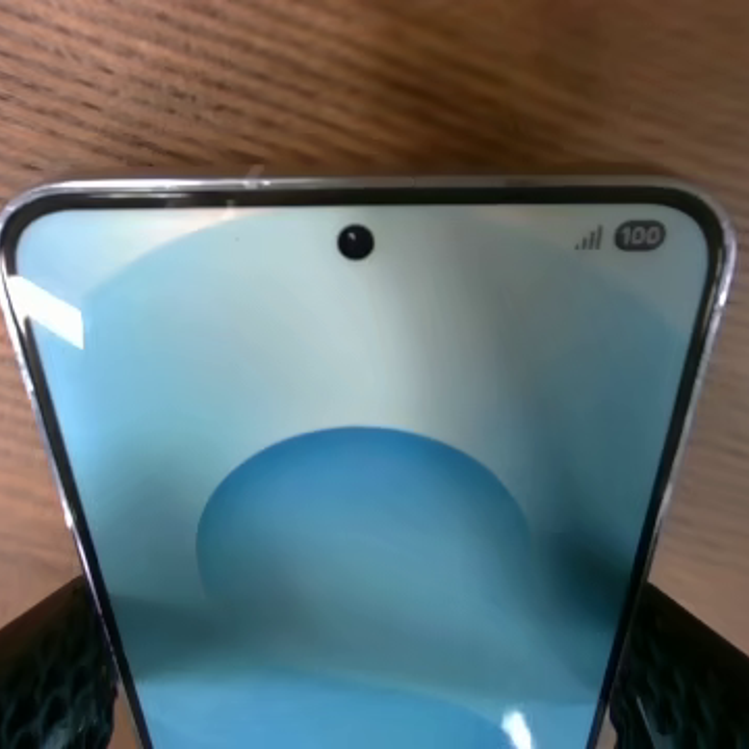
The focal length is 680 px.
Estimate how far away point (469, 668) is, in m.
0.090
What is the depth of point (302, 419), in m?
0.073
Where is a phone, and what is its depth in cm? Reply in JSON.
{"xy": [360, 371], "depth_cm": 7.0}
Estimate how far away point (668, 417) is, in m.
0.076
